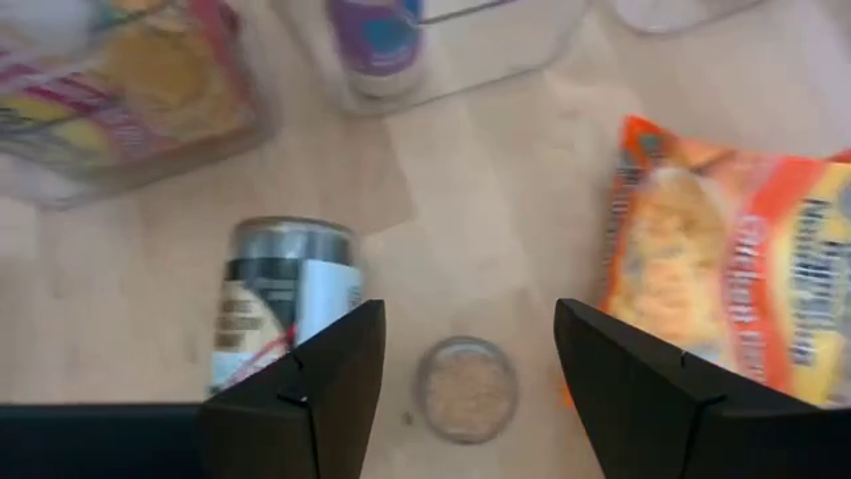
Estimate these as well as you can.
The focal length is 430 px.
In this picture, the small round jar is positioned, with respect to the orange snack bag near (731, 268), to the left.
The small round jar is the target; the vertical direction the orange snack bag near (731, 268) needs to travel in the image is down.
